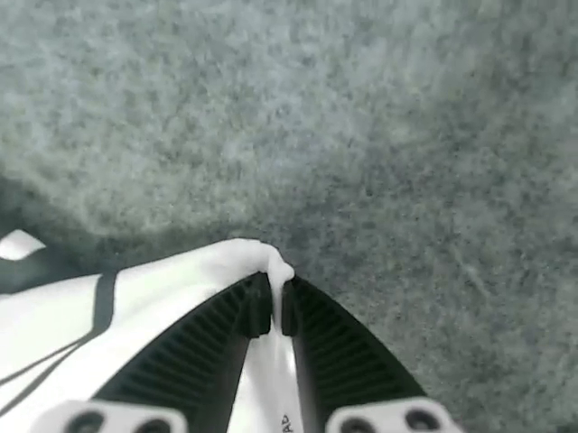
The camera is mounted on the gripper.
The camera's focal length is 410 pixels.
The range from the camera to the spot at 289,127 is 10.9 cm.
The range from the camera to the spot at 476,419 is 13.7 cm.
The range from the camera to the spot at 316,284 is 12.2 cm.
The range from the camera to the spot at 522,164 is 11.4 cm.
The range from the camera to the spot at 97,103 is 10.5 cm.
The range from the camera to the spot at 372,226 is 11.8 cm.
